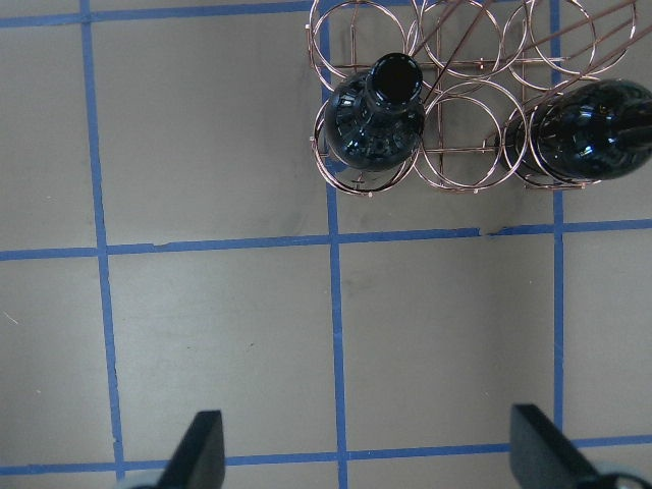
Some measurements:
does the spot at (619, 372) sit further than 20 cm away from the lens yes
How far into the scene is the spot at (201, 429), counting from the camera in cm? about 13.0 cm
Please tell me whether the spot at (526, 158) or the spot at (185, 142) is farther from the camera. the spot at (185, 142)
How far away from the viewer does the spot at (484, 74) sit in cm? about 47.2 cm
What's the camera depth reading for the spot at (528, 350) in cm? about 51.0 cm
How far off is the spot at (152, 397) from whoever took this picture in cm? about 51.0 cm
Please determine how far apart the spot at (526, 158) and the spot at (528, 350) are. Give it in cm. about 22.0 cm
